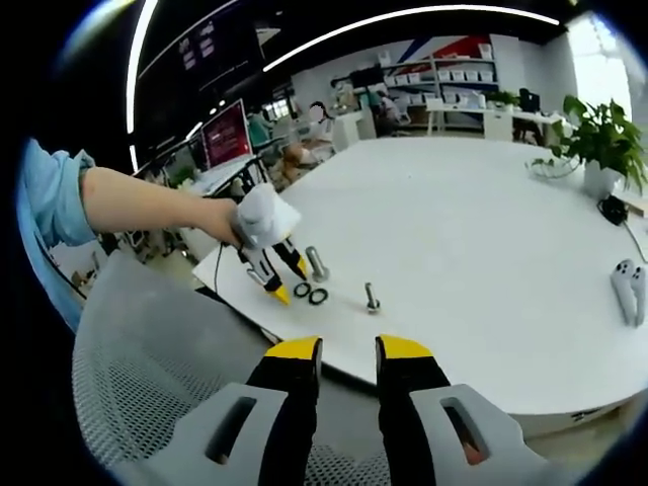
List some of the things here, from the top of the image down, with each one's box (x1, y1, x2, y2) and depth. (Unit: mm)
black computer monitor: [349, 66, 384, 88], 3142 mm
red display screen: [201, 100, 252, 168], 749 mm
white desk: [333, 108, 376, 152], 3540 mm
white desk: [187, 154, 255, 196], 724 mm
metal bolt: [306, 246, 330, 282], 383 mm
metal bolt: [364, 282, 381, 313], 295 mm

